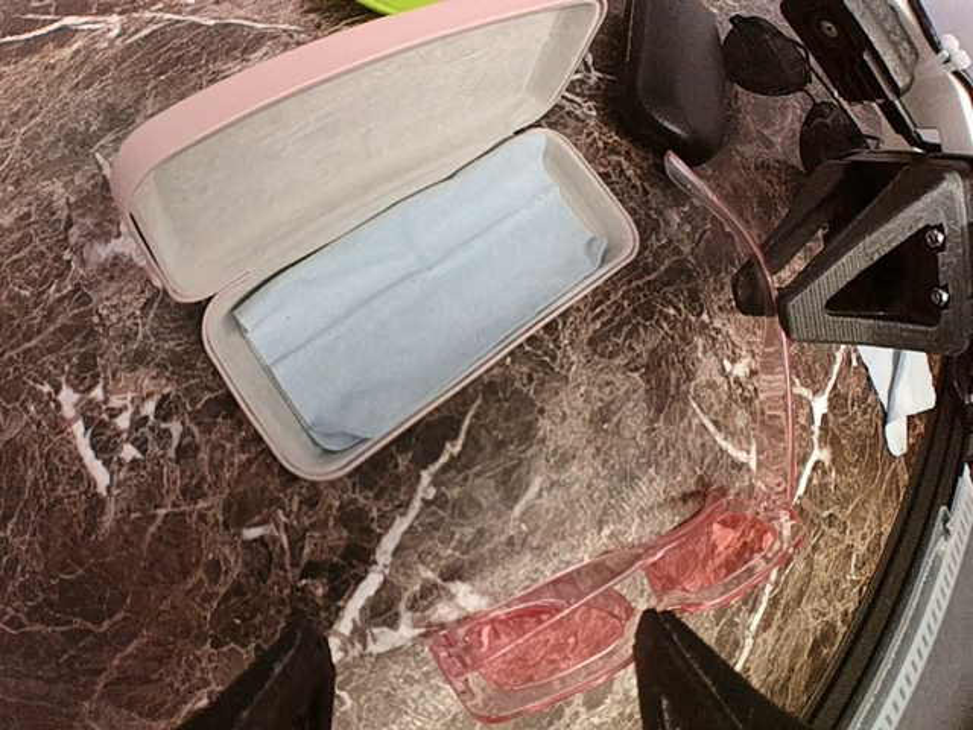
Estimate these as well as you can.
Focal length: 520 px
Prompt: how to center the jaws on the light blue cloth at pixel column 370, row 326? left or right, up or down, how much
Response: Left by 4cm, up by 3cm.

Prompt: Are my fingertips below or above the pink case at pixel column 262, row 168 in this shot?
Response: Below.

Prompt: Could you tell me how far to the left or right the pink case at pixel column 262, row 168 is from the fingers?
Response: Left by 6cm.

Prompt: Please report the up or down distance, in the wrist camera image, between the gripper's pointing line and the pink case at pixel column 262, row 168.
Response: Up by 8cm.

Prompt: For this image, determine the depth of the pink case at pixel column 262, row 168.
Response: 13cm.

